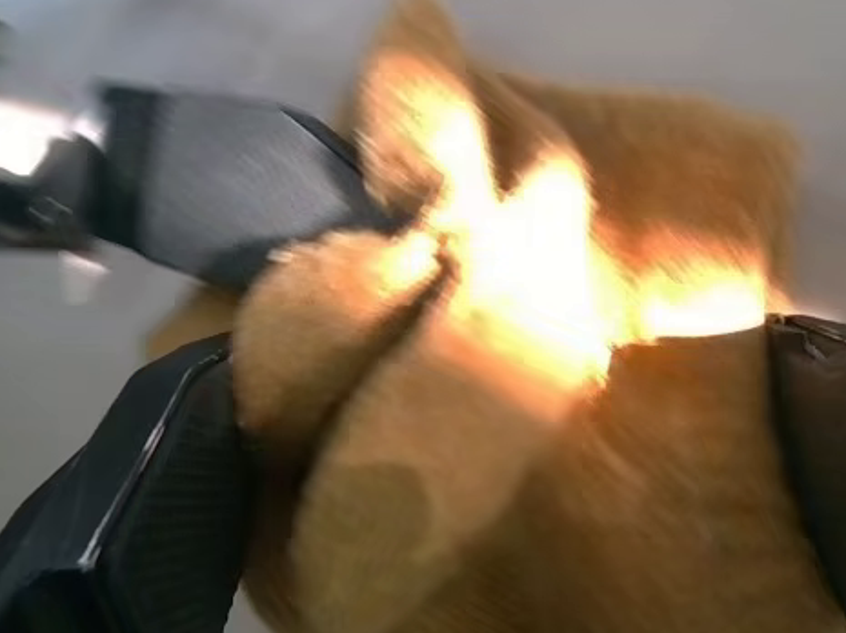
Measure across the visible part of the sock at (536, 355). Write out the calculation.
True size ≈ 6.6 cm
Edge pixels: (233, 374), (765, 342)
Size in pixels = √((765 - 233)² + (374 - 342)²) = 533 px
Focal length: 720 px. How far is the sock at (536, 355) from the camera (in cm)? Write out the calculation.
Distance from the camera = focal length · true size / size in pixels = 720 · 6.6 / 533 = 8.9 cm
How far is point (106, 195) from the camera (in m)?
0.12
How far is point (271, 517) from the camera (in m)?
0.08
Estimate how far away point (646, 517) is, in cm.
8.3
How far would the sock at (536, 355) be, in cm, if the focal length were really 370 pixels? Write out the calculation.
Distance from the camera = focal length · true size / size in pixels = 370 · 6.6 / 533 = 4.6 cm
